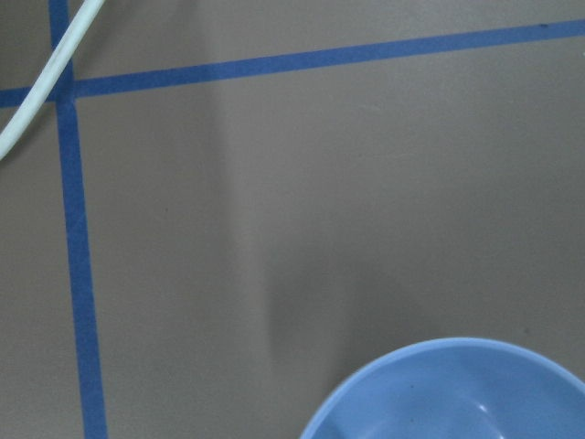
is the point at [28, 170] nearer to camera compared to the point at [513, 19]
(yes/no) Yes
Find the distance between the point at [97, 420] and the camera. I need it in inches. 7.9
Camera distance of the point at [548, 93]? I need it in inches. 9.8
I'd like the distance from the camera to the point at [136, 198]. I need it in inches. 8.5
